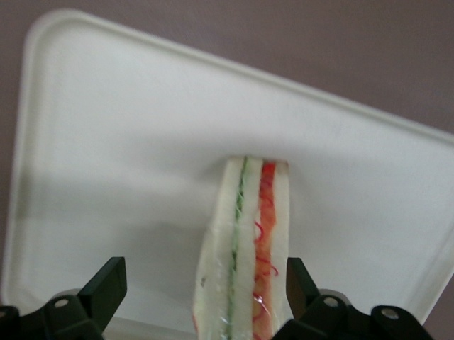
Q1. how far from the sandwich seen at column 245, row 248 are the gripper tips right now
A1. 2.4 centimetres, roughly.

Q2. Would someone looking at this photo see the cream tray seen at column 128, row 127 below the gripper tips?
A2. No.

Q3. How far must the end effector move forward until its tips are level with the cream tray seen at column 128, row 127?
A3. It's 6.4 centimetres.

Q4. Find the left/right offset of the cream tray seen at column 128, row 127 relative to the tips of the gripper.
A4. Roughly 6.6 centimetres to the left for the cream tray seen at column 128, row 127.

